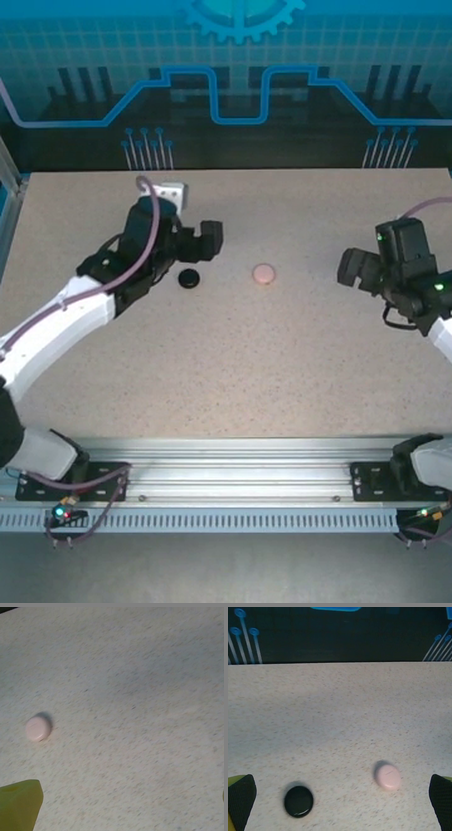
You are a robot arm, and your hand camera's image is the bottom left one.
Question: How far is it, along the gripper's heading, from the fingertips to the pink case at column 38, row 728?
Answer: 23.3 centimeters.

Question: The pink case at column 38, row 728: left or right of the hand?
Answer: Left.

